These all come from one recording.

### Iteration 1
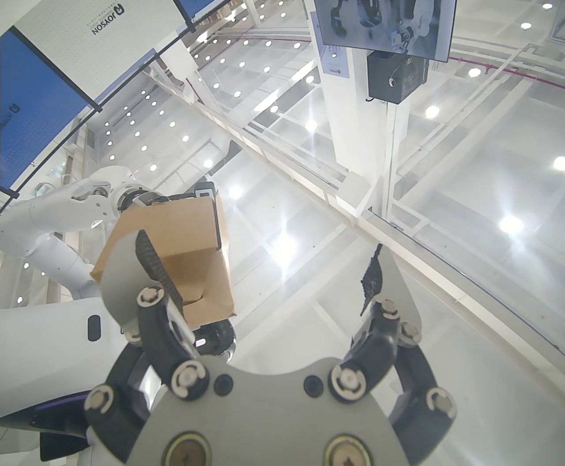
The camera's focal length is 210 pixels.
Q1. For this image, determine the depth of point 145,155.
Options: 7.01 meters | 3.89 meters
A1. 7.01 meters


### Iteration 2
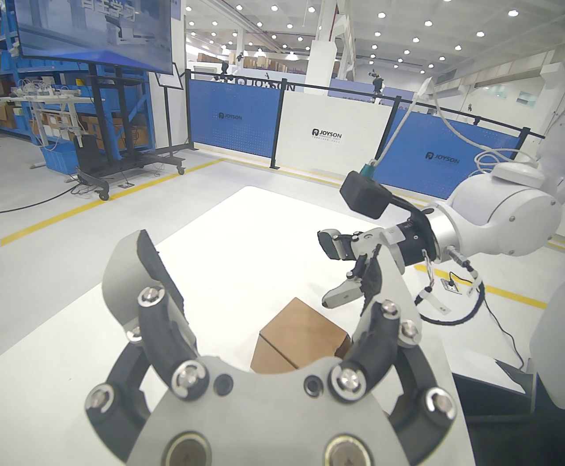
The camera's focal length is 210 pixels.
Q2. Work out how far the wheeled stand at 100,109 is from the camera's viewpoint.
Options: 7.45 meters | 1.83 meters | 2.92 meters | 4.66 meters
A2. 1.83 meters

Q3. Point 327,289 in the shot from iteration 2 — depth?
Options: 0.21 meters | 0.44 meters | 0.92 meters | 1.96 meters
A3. 0.44 meters

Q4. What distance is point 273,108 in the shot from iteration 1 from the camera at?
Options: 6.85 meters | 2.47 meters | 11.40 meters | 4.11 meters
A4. 6.85 meters


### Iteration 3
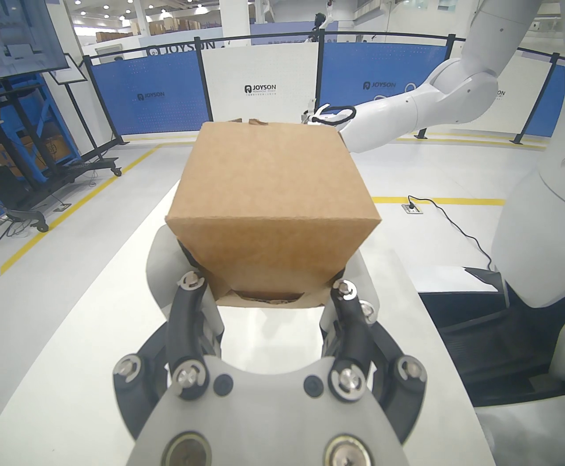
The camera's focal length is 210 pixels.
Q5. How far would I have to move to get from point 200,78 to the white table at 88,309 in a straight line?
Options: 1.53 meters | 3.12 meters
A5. 3.12 meters

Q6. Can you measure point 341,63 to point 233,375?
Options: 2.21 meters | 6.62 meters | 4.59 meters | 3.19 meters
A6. 3.19 meters

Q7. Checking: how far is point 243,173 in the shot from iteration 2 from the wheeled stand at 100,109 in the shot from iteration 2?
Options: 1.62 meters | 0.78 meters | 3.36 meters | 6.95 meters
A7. 1.62 meters

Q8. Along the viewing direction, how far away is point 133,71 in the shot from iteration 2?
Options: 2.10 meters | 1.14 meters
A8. 2.10 meters


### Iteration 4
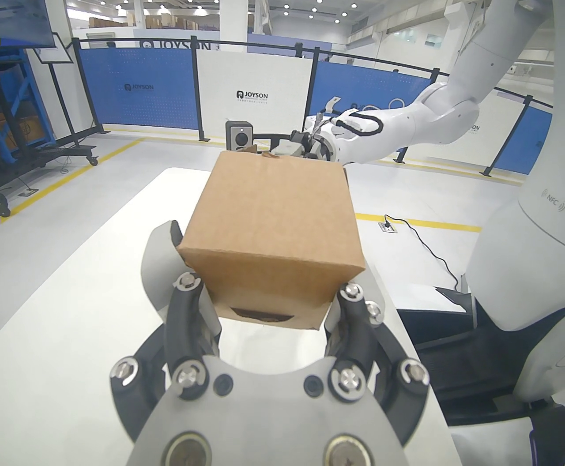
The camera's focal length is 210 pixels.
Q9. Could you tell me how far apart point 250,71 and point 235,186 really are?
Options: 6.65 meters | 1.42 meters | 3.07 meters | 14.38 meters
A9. 3.07 meters

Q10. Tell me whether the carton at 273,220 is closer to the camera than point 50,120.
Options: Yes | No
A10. Yes

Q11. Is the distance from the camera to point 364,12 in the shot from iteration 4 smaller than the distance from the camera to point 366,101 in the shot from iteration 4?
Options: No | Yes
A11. No

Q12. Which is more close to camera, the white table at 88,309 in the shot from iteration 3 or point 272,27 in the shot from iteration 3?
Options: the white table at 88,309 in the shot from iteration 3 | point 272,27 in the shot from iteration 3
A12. the white table at 88,309 in the shot from iteration 3

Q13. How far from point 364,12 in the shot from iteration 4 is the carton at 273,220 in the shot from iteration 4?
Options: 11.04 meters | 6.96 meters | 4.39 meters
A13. 6.96 meters

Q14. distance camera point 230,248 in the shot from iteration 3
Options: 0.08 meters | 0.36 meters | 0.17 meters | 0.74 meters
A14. 0.08 meters

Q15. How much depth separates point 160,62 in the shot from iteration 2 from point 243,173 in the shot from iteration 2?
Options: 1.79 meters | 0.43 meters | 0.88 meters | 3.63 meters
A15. 0.88 meters

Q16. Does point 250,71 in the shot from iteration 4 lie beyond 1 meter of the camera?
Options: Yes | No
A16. Yes

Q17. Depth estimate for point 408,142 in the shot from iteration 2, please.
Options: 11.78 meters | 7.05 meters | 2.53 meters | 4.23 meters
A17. 2.53 meters

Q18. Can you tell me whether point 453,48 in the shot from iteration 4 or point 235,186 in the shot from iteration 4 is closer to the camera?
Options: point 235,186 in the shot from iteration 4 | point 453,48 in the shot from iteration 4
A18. point 235,186 in the shot from iteration 4

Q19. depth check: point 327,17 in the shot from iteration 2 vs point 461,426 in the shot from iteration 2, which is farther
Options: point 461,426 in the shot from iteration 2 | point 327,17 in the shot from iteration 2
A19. point 327,17 in the shot from iteration 2

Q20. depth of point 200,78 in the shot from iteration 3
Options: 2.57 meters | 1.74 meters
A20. 2.57 meters

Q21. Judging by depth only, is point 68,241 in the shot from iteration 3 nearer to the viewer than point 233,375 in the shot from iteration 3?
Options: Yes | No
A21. No

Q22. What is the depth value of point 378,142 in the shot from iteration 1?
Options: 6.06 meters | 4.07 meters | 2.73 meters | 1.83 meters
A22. 4.07 meters

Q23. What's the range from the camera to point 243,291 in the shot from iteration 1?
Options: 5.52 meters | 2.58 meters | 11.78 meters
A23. 5.52 meters

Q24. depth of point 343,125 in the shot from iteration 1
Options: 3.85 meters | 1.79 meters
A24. 3.85 meters

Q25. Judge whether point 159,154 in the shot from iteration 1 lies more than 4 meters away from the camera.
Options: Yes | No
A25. Yes

